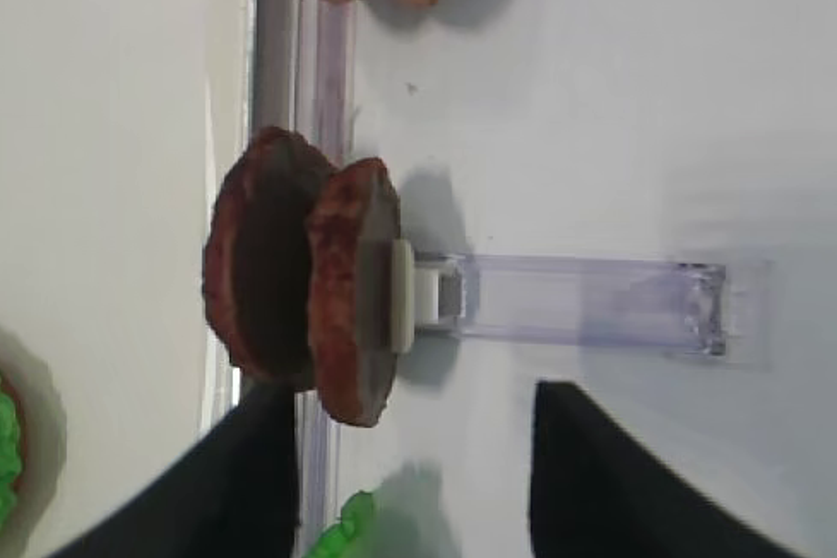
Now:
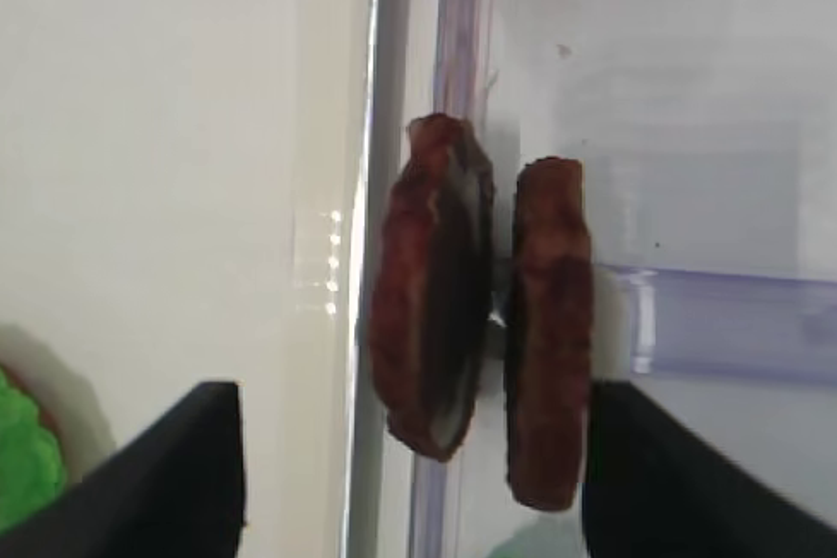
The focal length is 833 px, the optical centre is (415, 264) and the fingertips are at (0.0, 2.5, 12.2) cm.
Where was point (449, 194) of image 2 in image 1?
[280, 186]
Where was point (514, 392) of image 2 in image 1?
[305, 320]
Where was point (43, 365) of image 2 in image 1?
[12, 351]
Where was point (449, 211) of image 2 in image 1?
[277, 197]
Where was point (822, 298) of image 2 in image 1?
[621, 274]
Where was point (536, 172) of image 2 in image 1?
[348, 167]
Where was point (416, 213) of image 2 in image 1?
[235, 190]
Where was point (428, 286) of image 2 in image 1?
[237, 239]
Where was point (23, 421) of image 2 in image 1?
out of view
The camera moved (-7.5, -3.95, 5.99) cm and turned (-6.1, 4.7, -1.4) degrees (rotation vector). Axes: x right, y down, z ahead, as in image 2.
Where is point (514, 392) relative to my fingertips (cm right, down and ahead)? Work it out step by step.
Same point in image 1: (305, 320)
Lens distortion: small
Corrected for the turn = (305, 320) rotated by (6.1, -4.7, 1.4) degrees = (234, 228)
Shift in x = 234 − 514 = -280 px
Pixels from centre = 234 − 415 = -181 px
Depth = (focal length × move right − pixels from centre × move ahead) ÷ shift = (833 × (-7.5) − (-181) × 5.99) ÷ (-280) = (-6247.5 − (-1084.19)) ÷ (-280) = -5163.31 ÷ (-280) = 18.4 cm
Right of the camera = (x − centre x) × depth ÷ focal length = (514 − 415) × 18.4 ÷ 833 = 2.2 cm
Down from the camera = (y − centre y) × depth ÷ focal length = (392 − 264) × 18.4 ÷ 833 = 2.8 cm
From the fingertips = (right, down, depth) − fingertips = (2.2, 2.8, 18.4) − (0.0, 2.5, 12.2) = (2.2, 0.3, 6.2) cm
Between the fingers? no
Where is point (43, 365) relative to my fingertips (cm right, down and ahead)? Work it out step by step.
Same point in image 1: (12, 351)
Lens distortion: small
Corrected for the turn = (12, 351) rotated by (6.1, -4.7, 1.4) degrees = (-75, 253)
Shift in x = -75 − 43 = -118 px
Pixels from centre = -75 − 415 = -490 px
Depth = (focal length × move right − pixels from centre × move ahead) ÷ shift = (833 × (-7.5) − (-490) × 5.99) ÷ (-118) = (-6247.5 − (-2935.1)) ÷ (-118) = -3312.4 ÷ (-118) = 28.1 cm
Right of the camera = (x − centre x) × depth ÷ focal length = (43 − 415) × 28.1 ÷ 833 = -12.5 cm
Down from the camera = (y − centre y) × depth ÷ focal length = (365 − 264) × 28.1 ÷ 833 = 3.4 cm
From the fingertips = (right, down, depth) − fingertips = (-12.5, 3.4, 28.1) − (0.0, 2.5, 12.2) = (-12.5, 0.9, 15.9) cm
Between the fingers? no
